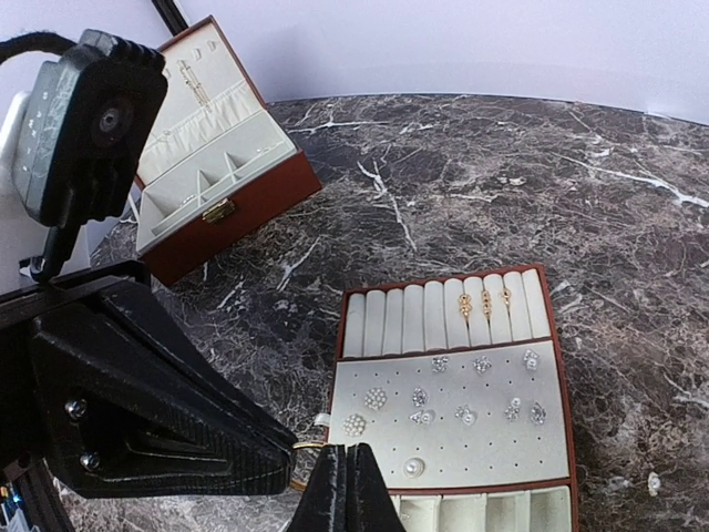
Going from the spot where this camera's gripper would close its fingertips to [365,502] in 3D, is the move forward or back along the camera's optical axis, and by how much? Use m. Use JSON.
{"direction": "back", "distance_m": 0.028}

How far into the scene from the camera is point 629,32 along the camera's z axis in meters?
0.294

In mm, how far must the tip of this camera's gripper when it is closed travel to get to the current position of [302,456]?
182

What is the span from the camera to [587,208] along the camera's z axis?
29.0 centimetres

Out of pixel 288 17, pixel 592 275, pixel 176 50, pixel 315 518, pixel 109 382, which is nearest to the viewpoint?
pixel 315 518

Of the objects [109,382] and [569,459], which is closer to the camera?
[109,382]

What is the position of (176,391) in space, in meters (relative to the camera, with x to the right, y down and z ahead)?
(-0.043, 0.032, 0.089)

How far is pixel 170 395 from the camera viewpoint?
0.086 metres

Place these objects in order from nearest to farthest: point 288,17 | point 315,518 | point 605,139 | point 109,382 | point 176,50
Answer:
point 315,518 < point 109,382 < point 605,139 < point 176,50 < point 288,17

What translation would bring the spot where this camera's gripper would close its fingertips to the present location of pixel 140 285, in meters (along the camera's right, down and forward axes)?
(-0.073, -0.045, 0.028)

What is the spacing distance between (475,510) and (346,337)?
0.152 metres

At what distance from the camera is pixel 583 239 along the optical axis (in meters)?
0.274

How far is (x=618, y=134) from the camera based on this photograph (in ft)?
1.074

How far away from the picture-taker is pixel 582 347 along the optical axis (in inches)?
8.84

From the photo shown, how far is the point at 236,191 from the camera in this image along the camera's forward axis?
15.87 inches

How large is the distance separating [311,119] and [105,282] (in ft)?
1.727

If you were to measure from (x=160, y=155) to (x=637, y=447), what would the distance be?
0.641m

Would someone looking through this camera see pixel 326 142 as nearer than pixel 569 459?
No

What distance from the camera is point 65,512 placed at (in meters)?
0.274

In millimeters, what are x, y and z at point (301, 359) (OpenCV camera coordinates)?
(-35, 76, 305)

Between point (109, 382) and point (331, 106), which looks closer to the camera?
point (109, 382)

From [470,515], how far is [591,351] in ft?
0.448

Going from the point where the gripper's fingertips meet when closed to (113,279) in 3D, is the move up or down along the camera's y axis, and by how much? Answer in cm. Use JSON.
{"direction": "up", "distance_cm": 4.7}

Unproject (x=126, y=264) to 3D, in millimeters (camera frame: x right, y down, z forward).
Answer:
(-93, -1, 144)

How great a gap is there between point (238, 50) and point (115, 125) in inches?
28.05

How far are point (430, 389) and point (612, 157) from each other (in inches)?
11.94

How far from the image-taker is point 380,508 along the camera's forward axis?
6.4 cm
